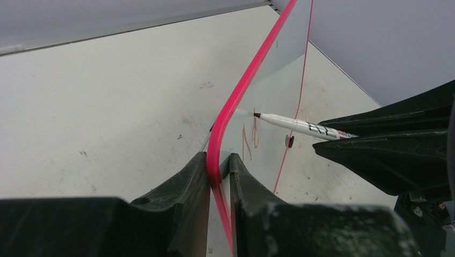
Scanning sideways across the image, starting from which edge, right or left, would the marker @ (326, 133) turn up later?
left
Is the claim 'the marker @ (326, 133) is not on the right side of the photo' correct?
no
